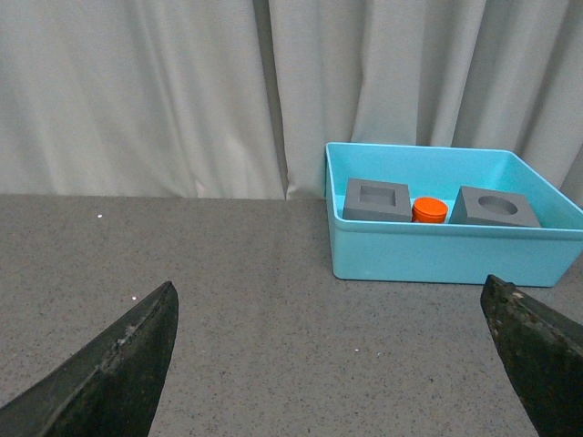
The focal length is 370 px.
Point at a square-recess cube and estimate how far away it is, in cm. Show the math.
Location: (373, 200)
Opposite edges: (345, 198), (410, 203)
Size in the image = sqrt((410 - 345)^2 + (203 - 198)^2) = 65 px
Physical size: about 8.9 cm
Depth = focal length * physical size / size in the image = 370 * 8.9 / 65 = 50.7 cm
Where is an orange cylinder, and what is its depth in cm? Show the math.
Location: (430, 209)
Opposite edges: (412, 209), (447, 209)
Size in the image = 447 - 412 = 35 px
Physical size: about 4.9 cm
Depth = focal length * physical size / size in the image = 370 * 4.9 / 35 = 51.8 cm
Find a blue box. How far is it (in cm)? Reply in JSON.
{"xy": [373, 250], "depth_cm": 45.4}
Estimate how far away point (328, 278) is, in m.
0.496
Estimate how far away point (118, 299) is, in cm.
45.3
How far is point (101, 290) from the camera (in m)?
0.462
